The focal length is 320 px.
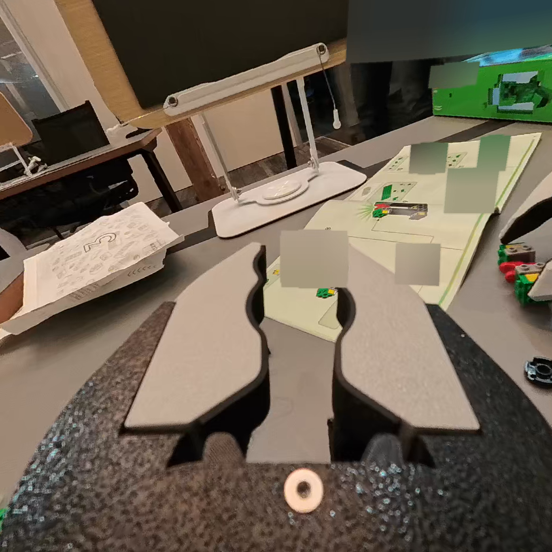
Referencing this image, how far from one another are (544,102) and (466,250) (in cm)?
32.7

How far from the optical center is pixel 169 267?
1.358 feet

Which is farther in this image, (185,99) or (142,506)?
(185,99)

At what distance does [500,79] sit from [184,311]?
57.0cm

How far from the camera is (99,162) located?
4.905ft

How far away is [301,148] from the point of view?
369.7 cm

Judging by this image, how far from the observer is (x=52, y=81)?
313.8cm

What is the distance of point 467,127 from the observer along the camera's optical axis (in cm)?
48.5

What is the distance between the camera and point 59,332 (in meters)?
0.36

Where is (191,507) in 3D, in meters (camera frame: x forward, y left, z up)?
(0.050, 0.012, -0.034)

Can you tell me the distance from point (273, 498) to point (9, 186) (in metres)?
1.97

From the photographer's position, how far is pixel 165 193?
1940 millimetres

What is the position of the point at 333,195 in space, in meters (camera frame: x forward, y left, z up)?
(0.425, -0.080, 0.111)

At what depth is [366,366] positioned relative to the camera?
74 millimetres

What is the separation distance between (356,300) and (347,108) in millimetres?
3969

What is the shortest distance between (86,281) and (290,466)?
1.210 ft

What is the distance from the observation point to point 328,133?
382.5 centimetres

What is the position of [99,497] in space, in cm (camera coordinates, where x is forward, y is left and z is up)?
(5.5, 2.8, -3.6)
